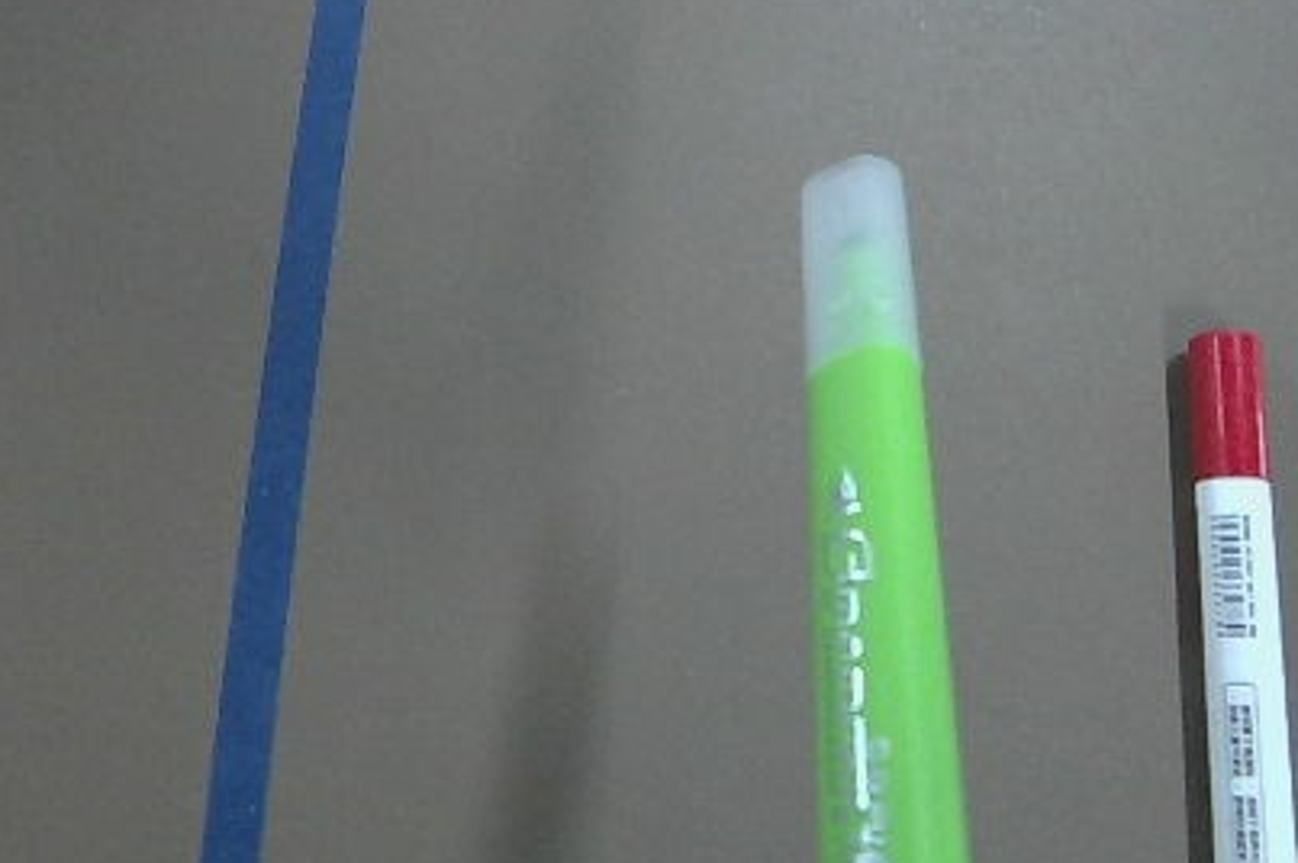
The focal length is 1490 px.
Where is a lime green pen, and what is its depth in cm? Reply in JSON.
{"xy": [893, 813], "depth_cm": 15.7}
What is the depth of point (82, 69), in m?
0.301
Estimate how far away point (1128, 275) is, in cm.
32.8
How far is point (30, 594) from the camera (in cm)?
27.1
